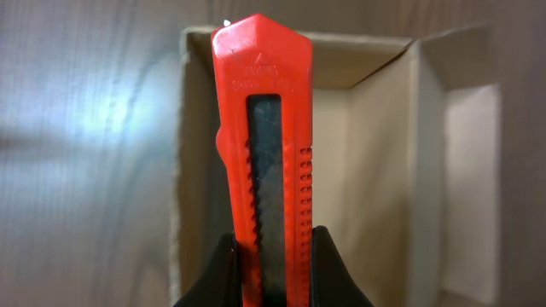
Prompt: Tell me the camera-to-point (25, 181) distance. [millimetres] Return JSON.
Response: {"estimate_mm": 244}

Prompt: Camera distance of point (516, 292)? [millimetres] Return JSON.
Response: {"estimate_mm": 277}

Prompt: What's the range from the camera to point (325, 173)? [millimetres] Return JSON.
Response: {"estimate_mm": 263}

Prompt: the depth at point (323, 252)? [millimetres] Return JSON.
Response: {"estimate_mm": 69}

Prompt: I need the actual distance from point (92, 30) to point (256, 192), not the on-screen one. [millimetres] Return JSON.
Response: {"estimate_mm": 269}

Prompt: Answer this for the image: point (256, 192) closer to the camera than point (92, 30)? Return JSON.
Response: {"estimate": true}

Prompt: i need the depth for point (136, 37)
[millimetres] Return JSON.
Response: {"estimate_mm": 255}

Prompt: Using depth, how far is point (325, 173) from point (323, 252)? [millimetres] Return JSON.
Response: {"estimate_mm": 197}

